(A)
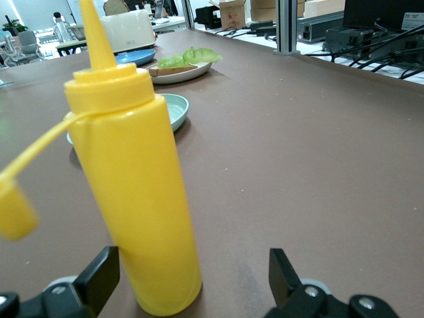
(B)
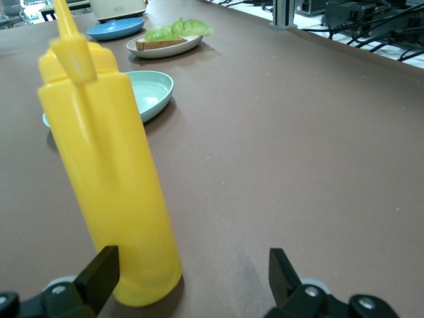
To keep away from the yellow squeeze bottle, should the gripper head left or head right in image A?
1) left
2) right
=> 2) right
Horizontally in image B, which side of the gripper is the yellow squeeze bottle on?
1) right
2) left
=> 2) left
